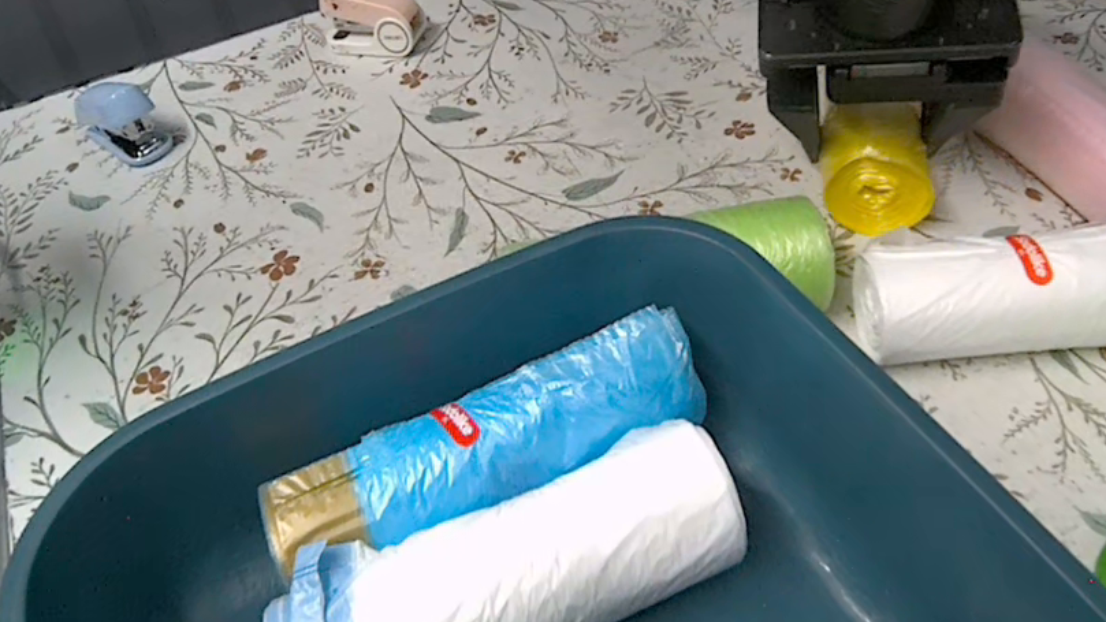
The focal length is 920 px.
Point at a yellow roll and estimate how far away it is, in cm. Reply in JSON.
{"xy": [879, 164], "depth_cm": 41.1}
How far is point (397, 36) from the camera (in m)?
0.605
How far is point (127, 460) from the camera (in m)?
0.287
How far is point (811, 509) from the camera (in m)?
0.318
